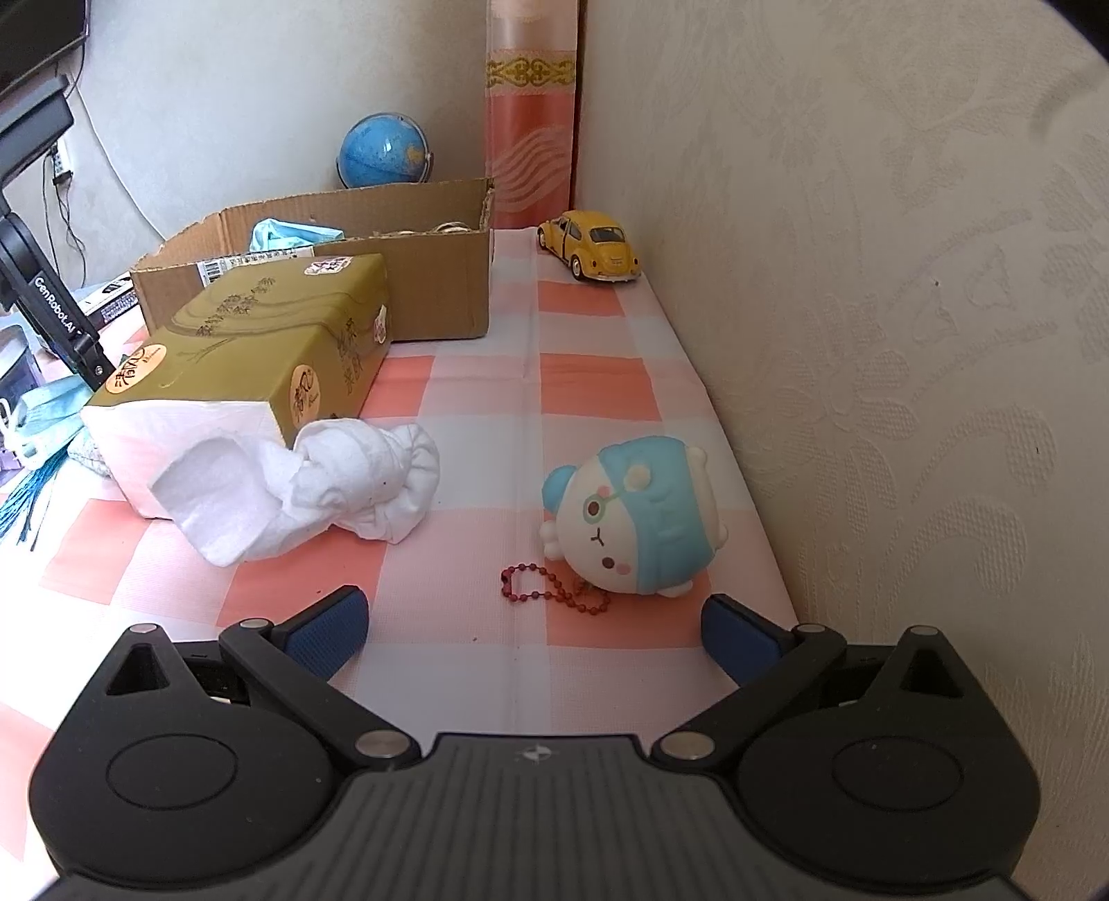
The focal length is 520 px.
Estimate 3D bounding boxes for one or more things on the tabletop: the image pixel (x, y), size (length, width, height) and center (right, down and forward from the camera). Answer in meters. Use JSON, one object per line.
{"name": "blue and white toy", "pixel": [640, 515], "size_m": [0.052, 0.031, 0.046], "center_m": [0.022, 0.025, 0.148]}

